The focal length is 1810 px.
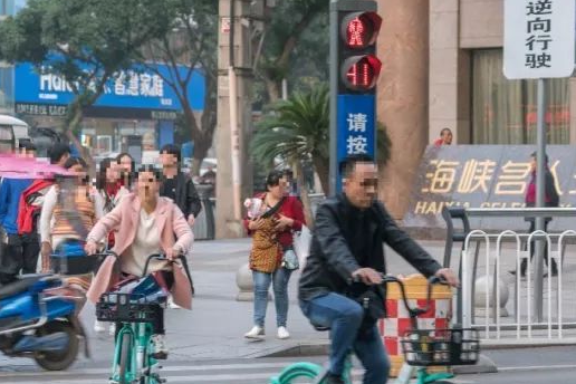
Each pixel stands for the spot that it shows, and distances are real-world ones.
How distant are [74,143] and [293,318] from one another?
44251mm

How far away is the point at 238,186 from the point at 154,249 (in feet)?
69.4

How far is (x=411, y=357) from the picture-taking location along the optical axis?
348 inches

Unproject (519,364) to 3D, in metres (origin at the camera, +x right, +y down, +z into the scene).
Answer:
(2.00, 1.49, 15.58)

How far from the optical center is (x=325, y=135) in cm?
3007

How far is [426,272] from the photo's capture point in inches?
366

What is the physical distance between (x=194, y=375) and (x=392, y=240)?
562 centimetres

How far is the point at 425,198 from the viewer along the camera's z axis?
29.4 meters

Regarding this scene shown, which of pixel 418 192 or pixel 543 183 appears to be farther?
pixel 418 192

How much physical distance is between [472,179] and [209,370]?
546 inches

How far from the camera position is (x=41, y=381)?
14.5 metres

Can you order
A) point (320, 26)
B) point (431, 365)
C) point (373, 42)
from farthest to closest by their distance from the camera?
1. point (320, 26)
2. point (373, 42)
3. point (431, 365)

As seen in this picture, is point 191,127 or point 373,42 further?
point 191,127

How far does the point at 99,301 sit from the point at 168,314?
7.87 metres

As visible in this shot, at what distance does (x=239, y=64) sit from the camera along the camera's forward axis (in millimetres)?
36952

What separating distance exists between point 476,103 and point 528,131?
1.47m

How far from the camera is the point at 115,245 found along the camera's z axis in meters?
15.7

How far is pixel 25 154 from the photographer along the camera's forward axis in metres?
27.0

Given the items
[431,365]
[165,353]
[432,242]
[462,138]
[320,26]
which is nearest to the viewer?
[431,365]

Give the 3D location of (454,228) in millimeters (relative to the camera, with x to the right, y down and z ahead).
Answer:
(1446, 314, 15683)

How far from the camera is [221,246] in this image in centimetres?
3373

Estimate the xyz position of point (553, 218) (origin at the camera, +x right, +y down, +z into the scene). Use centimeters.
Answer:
(237, 23, 1614)
